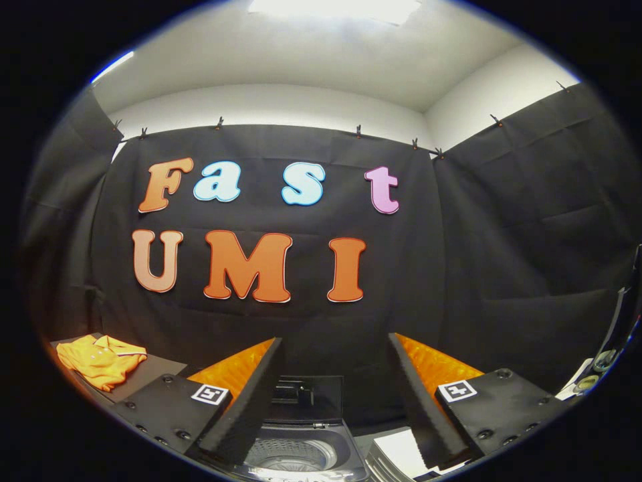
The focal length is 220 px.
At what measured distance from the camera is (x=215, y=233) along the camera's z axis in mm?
873

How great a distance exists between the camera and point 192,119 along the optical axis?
1560 mm

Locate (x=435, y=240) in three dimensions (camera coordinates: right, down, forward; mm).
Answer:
(631, -4, 1080)

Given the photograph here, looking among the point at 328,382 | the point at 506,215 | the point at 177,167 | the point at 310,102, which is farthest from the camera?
the point at 310,102

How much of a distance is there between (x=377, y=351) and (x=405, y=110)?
2986mm

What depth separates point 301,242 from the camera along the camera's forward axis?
3.095ft

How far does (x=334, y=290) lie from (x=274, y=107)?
2.108 m

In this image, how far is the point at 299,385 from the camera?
0.452m

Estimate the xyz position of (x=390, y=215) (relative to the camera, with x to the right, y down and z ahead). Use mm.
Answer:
(363, -156, 1078)

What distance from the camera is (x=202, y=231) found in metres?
0.868

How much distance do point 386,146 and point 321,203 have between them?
0.660 metres

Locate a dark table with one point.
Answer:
[160,367]

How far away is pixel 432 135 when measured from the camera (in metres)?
2.040

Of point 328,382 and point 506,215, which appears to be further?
point 506,215

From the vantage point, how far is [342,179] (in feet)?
3.525

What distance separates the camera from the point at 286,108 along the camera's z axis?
180.7 centimetres

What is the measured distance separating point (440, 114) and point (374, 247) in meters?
2.325

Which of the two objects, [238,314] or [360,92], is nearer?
[238,314]
